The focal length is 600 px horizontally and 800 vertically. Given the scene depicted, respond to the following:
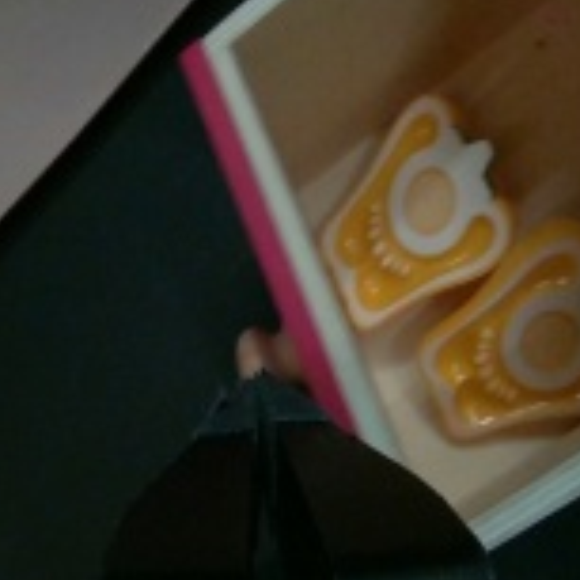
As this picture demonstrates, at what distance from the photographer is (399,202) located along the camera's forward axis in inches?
7.39

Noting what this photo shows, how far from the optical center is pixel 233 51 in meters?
0.148

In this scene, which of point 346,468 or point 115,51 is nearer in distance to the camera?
point 346,468

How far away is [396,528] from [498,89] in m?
0.170

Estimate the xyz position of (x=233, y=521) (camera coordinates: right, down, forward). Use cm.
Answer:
(-0.8, 2.5, 8.5)

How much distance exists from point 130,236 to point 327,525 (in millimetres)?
181

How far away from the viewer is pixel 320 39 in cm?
16.6

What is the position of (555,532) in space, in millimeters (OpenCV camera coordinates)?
(84, 58, 193)

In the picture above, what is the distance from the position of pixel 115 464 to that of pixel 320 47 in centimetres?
13.8

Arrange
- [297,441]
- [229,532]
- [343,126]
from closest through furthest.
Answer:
[229,532]
[297,441]
[343,126]

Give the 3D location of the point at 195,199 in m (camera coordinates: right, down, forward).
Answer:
(-0.039, -0.028, 0.243)

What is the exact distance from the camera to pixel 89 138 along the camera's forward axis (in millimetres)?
260

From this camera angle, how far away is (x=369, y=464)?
0.099 metres

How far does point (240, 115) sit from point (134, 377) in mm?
117

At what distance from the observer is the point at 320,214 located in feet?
0.739

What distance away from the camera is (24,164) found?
0.853 ft

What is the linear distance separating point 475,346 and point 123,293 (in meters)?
0.137

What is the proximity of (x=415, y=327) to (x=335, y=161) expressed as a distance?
0.055 meters

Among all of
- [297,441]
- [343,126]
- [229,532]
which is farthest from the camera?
[343,126]

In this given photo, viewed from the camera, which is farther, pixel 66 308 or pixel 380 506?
pixel 66 308

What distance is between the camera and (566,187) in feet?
0.694

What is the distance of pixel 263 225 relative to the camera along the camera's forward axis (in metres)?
0.136

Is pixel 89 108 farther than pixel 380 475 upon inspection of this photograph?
Yes
